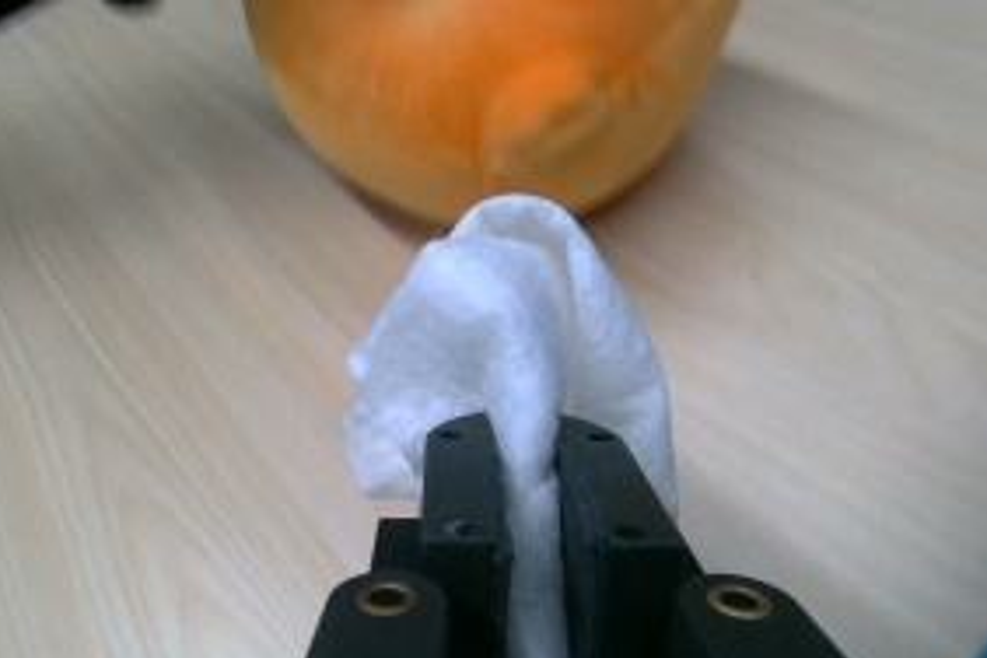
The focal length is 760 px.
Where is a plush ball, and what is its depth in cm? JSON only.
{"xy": [463, 99], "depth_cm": 18.4}
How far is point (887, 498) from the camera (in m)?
0.17
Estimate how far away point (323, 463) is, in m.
0.21
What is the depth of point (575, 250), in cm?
12.9
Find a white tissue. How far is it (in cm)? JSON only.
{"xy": [505, 337], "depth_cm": 10.4}
